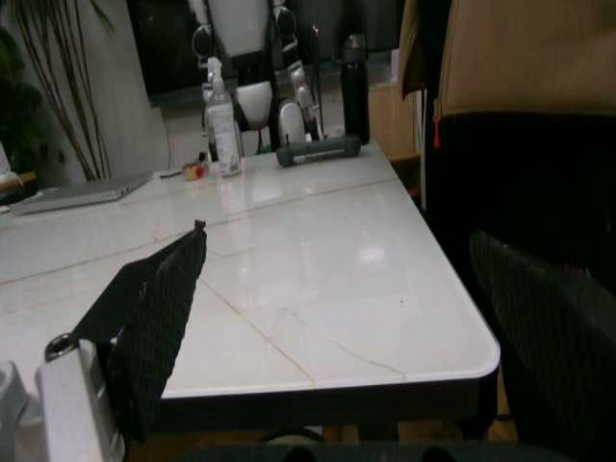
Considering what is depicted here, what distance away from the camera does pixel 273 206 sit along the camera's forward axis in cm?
52.6

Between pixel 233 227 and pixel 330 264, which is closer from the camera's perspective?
pixel 330 264

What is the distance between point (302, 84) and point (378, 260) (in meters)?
0.87

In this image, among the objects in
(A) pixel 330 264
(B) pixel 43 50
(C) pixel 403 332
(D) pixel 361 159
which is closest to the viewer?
(C) pixel 403 332

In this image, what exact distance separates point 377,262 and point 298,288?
0.09 meters

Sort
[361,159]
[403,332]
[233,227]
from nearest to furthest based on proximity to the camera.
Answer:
[403,332], [233,227], [361,159]

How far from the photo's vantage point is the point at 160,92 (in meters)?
2.43

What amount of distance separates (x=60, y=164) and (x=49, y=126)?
249 millimetres

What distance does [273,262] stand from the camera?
370mm

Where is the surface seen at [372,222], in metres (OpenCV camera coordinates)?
(0.093, -0.011, 0.420)

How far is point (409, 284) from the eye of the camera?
0.29m

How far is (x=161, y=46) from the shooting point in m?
2.33

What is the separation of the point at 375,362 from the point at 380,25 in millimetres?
2352

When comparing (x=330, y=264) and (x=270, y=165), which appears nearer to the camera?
(x=330, y=264)

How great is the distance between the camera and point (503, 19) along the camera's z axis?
0.39 meters

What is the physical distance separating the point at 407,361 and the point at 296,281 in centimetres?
13.8

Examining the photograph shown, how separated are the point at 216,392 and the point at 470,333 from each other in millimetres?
193

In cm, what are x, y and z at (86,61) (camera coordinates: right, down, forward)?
(-172.1, -102.3, 247.0)

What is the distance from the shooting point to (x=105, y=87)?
258.4cm

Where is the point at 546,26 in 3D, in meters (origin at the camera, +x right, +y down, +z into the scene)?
(0.288, -0.184, 0.368)

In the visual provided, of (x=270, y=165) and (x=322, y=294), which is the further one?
(x=270, y=165)

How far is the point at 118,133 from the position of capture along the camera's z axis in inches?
105.80

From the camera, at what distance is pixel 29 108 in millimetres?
2433
